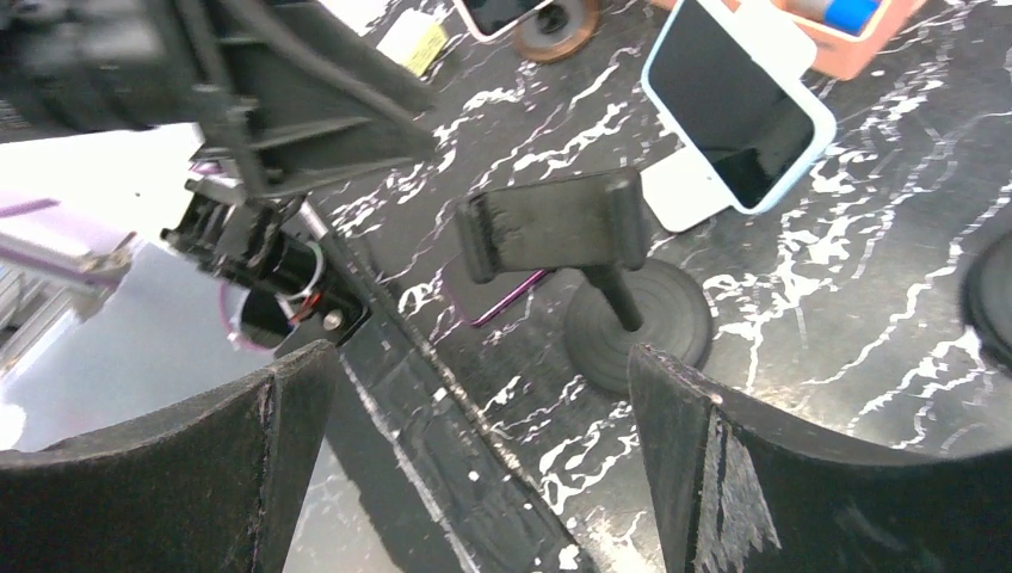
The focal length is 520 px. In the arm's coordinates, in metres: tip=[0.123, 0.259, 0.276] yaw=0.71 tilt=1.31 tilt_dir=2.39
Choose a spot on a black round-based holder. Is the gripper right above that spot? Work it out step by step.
Black round-based holder: at (560, 223)
Going straight down, the gripper lands at: (639, 451)
Offset right in the picture ≈ 0.015 m, ignoring height (the point only appears left of the landing spot because of the viewpoint)
Offset up in the picture ≈ 0.061 m
Picture right, in the arm's axes = (cos(yaw), sin(yaw)) = (cos(0.71), sin(0.71)) = (0.758, 0.652)
Picture up, in the arm's axes = (-sin(yaw), cos(yaw)) = (-0.652, 0.758)
Move = offset right × picture right + offset up × picture up = 0.015 × (0.758, 0.652) + 0.061 × (-0.652, 0.758) = (-0.028, 0.056) m
Goal = tip + move = (0.123, 0.259) + (-0.028, 0.056) = (0.095, 0.315) m
Length of the move = √((-0.028)² + 0.056²) = 0.063 m
Lined up (within 0.02 m)? 0.063 ≥ 0.02, so no
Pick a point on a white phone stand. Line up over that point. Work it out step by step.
White phone stand: at (686, 196)
Going straight down, the gripper lands at: (639, 451)
Offset right in the picture ≈ 0.062 m
Offset up in the picture ≈ 0.192 m
Picture right, in the arm's axes = (cos(yaw), sin(yaw)) = (cos(0.71), sin(0.71)) = (0.758, 0.652)
Picture up, in the arm's axes = (-sin(yaw), cos(yaw)) = (-0.652, 0.758)
Move = offset right × picture right + offset up × picture up = 0.062 × (0.758, 0.652) + 0.192 × (-0.652, 0.758) = (-0.078, 0.186) m
Goal = tip + move = (0.123, 0.259) + (-0.078, 0.186) = (0.045, 0.445) m
Length of the move = √((-0.078)² + 0.186²) = 0.202 m
Lined up to begin with (within 0.02 m)? 0.202 ≥ 0.02, so no
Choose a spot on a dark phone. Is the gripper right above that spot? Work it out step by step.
Dark phone: at (750, 128)
Going straight down, the gripper lands at: (639, 451)
Offset right in the picture ≈ 0.106 m
Offset up in the picture ≈ 0.175 m
Picture right, in the arm's axes = (cos(yaw), sin(yaw)) = (cos(0.71), sin(0.71)) = (0.758, 0.652)
Picture up, in the arm's axes = (-sin(yaw), cos(yaw)) = (-0.652, 0.758)
Move = offset right × picture right + offset up × picture up = 0.106 × (0.758, 0.652) + 0.175 × (-0.652, 0.758) = (-0.034, 0.202) m
Goal = tip + move = (0.123, 0.259) + (-0.034, 0.202) = (0.089, 0.461) m
Length of the move = √((-0.034)² + 0.202²) = 0.205 m
Lined up (within 0.02 m)? 0.205 ≥ 0.02, so no
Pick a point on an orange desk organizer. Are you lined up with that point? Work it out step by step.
Orange desk organizer: at (849, 50)
Going straight down, the gripper lands at: (639, 451)
Offset right in the picture ≈ 0.194 m
Offset up in the picture ≈ 0.273 m
Picture right, in the arm's axes = (cos(yaw), sin(yaw)) = (cos(0.71), sin(0.71)) = (0.758, 0.652)
Picture up, in the arm's axes = (-sin(yaw), cos(yaw)) = (-0.652, 0.758)
Move = offset right × picture right + offset up × picture up = 0.194 × (0.758, 0.652) + 0.273 × (-0.652, 0.758) = (-0.031, 0.333) m
Goal = tip + move = (0.123, 0.259) + (-0.031, 0.333) = (0.092, 0.592) m
Length of the move = √((-0.031)² + 0.333²) = 0.334 m
Lined up (within 0.02 m)? 0.334 ≥ 0.02, so no
